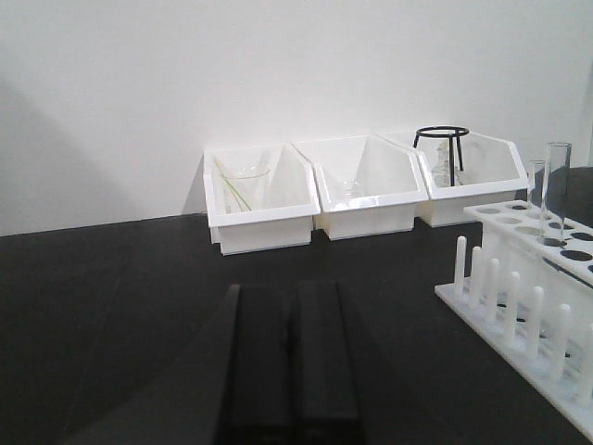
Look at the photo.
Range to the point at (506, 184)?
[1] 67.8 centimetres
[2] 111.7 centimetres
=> [1] 67.8 centimetres
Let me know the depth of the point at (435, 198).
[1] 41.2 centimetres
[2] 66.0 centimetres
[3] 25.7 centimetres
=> [2] 66.0 centimetres
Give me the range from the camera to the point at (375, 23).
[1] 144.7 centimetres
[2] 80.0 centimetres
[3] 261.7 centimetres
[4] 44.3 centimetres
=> [2] 80.0 centimetres
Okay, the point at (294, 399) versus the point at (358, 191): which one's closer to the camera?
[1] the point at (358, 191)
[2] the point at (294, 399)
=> [2] the point at (294, 399)
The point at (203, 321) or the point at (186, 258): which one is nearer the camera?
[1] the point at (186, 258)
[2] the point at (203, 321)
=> [2] the point at (203, 321)
